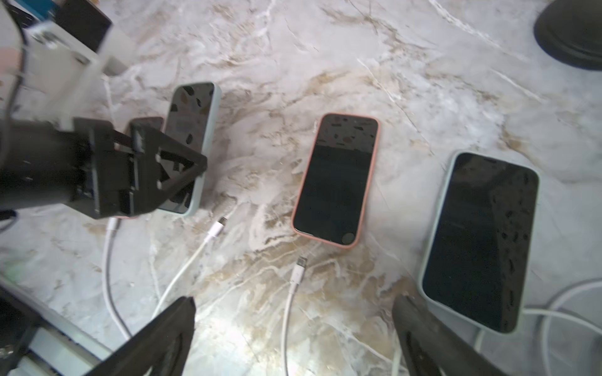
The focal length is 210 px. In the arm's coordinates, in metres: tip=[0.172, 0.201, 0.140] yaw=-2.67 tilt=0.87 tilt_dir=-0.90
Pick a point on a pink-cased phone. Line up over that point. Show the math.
Pink-cased phone: at (337, 179)
Spot straight below the gripper: (326, 292)
Gap right in the picture ≈ 0.017 m
Gap up in the picture ≈ 0.109 m
Picture right, in the arm's axes = (cos(yaw), sin(yaw)) = (cos(-2.67), sin(-2.67)) = (-0.891, -0.454)
Picture up, in the arm's axes = (-sin(yaw), cos(yaw)) = (0.454, -0.891)
Move = gap right · picture right + gap up · picture up = 0.017 · (-0.891, -0.454) + 0.109 · (0.454, -0.891) = (0.034, -0.105) m
Goal = tip + move = (0.172, 0.201) + (0.034, -0.105) = (0.206, 0.096) m
Length of the move = √(0.034² + (-0.105)²) = 0.110 m
Lined up before moving (within 0.02 m)? 0.110 ≥ 0.02, so no
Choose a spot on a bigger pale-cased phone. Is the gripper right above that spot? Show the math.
Bigger pale-cased phone: at (482, 240)
Spot straight below the gripper: (326, 292)
Gap right in the picture ≈ 0.143 m
Gap up in the picture ≈ 0.044 m
Picture right, in the arm's axes = (cos(yaw), sin(yaw)) = (cos(-2.67), sin(-2.67)) = (-0.891, -0.454)
Picture up, in the arm's axes = (-sin(yaw), cos(yaw)) = (0.454, -0.891)
Move = gap right · picture right + gap up · picture up = 0.143 · (-0.891, -0.454) + 0.044 · (0.454, -0.891) = (-0.107, -0.104) m
Goal = tip + move = (0.172, 0.201) + (-0.107, -0.104) = (0.065, 0.097) m
Length of the move = √((-0.107)² + (-0.104)²) = 0.149 m
Lined up (within 0.02 m)? 0.149 ≥ 0.02, so no
